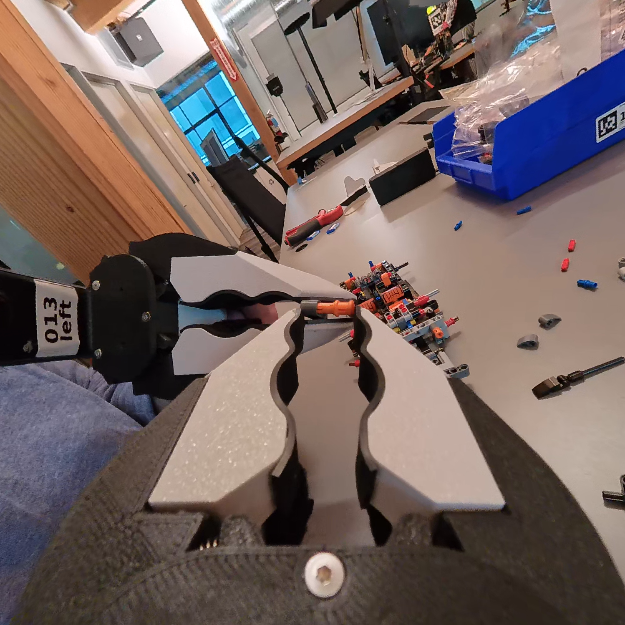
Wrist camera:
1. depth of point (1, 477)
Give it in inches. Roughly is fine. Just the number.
8
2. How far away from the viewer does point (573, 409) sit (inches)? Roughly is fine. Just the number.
8
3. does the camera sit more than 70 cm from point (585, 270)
No
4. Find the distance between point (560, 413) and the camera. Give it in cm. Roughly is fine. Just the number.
21
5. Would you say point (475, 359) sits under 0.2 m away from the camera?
No
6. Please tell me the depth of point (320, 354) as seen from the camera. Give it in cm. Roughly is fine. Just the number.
41
